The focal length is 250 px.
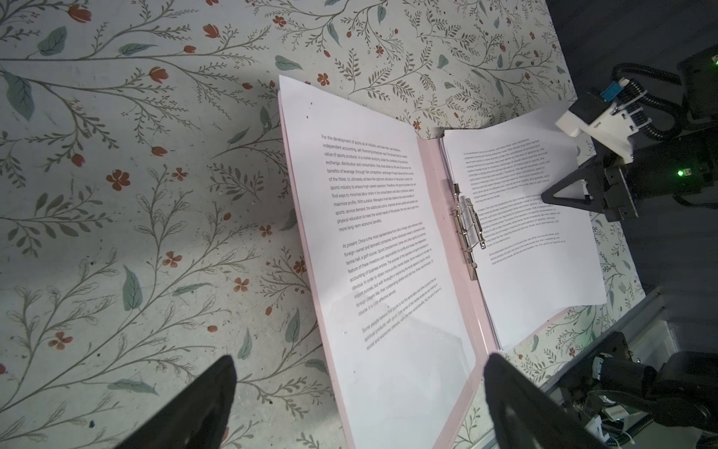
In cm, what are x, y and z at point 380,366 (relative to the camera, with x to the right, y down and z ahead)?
(1.7, 10.5, 20.0)

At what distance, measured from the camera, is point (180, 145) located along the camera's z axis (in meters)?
0.24

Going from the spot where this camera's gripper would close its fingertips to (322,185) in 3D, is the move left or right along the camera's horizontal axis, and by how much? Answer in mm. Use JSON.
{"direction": "left", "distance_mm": 27}

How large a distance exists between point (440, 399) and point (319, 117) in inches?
10.60

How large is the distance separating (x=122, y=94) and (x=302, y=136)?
0.622 ft

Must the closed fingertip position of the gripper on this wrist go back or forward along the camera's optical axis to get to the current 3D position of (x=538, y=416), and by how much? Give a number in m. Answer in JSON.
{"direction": "back", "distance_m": 0.027}

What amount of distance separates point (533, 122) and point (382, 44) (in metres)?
0.27

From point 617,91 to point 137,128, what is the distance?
51.8cm

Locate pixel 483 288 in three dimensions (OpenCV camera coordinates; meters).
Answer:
(0.179, 0.086, 0.362)

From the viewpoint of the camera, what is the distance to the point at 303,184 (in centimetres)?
18.2

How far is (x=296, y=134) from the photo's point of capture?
185mm

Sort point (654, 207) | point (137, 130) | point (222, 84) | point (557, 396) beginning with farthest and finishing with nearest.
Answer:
1. point (654, 207)
2. point (557, 396)
3. point (222, 84)
4. point (137, 130)

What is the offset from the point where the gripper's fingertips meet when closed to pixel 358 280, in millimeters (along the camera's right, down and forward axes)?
(0, -9, 110)

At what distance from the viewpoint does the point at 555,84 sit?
0.54 m

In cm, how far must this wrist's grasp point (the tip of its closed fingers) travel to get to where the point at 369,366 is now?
11.2

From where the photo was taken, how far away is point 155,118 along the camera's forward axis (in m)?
0.24

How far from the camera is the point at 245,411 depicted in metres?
0.23

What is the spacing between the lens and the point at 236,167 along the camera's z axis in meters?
0.26

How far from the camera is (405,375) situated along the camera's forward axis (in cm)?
21.9

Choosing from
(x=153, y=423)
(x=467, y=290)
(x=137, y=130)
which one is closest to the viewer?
(x=153, y=423)

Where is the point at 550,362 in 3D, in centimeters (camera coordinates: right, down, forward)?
(30.0, 20.1, 39.4)

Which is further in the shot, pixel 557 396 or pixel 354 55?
pixel 557 396

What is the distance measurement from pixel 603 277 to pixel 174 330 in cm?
68.6

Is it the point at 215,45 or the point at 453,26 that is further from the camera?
the point at 453,26

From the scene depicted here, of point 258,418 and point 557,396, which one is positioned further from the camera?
point 557,396

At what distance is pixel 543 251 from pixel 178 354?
0.52m

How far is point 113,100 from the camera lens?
0.754 ft
